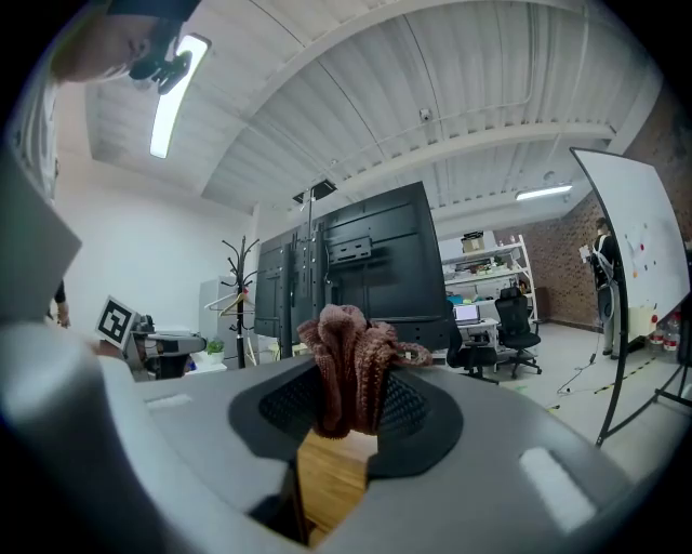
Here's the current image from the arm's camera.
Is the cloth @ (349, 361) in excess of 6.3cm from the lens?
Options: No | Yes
Yes
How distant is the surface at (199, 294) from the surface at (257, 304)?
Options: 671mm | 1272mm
1272mm
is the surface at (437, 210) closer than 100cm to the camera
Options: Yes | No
No
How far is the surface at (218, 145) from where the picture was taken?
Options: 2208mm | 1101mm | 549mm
1101mm
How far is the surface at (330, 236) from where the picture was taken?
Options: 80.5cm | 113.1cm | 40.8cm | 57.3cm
80.5cm
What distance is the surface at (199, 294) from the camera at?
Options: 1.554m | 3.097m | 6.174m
1.554m
